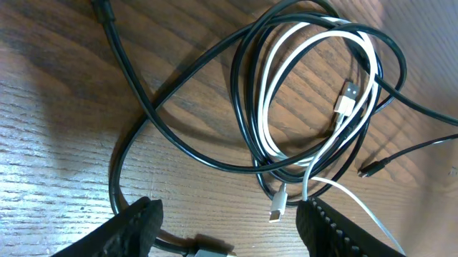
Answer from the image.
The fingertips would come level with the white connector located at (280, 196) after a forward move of 2.4 in.
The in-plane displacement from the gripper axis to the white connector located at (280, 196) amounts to 1.5 in to the right and 1.9 in down.
